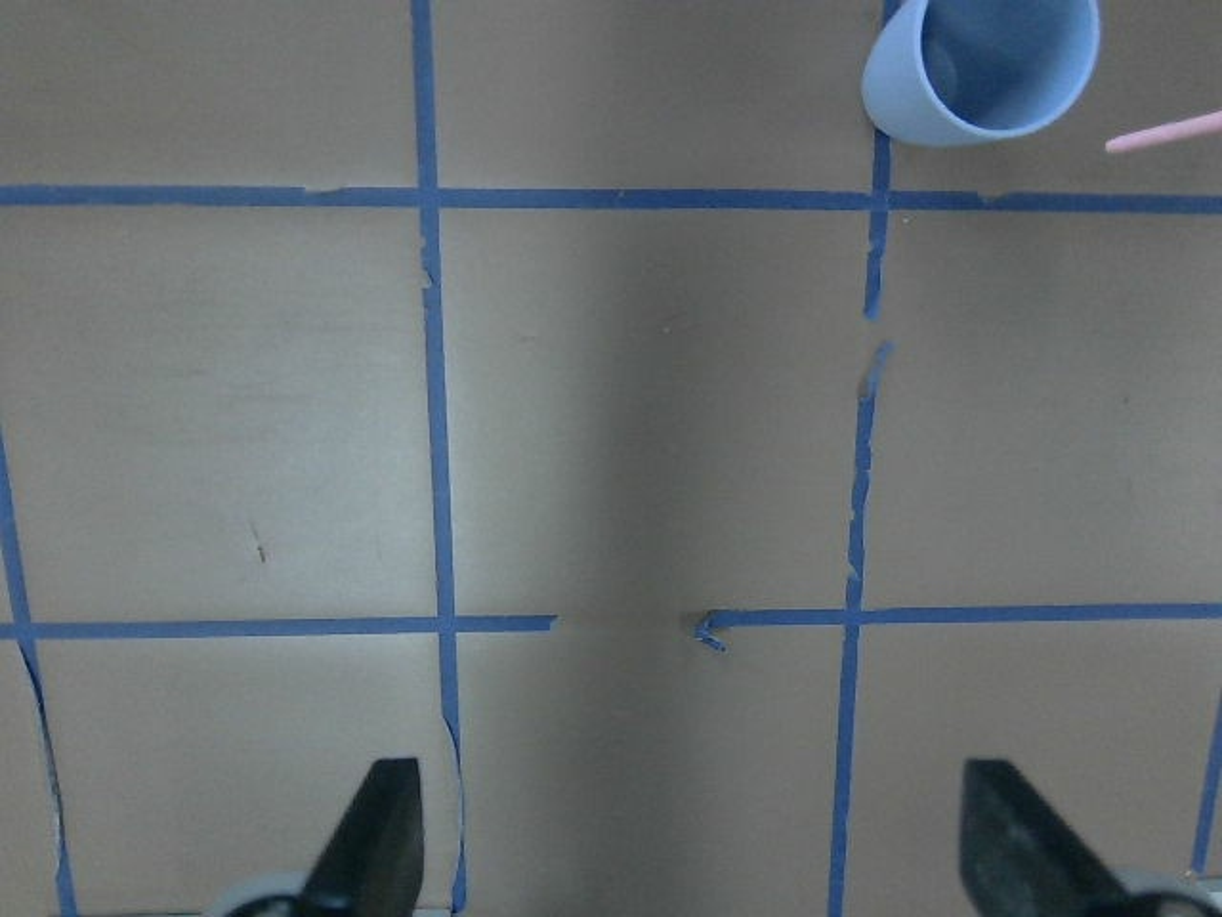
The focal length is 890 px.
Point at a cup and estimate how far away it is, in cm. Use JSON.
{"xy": [961, 71], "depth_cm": 46.2}
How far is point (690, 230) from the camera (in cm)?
47.7
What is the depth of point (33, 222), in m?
0.46
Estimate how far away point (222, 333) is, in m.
0.48
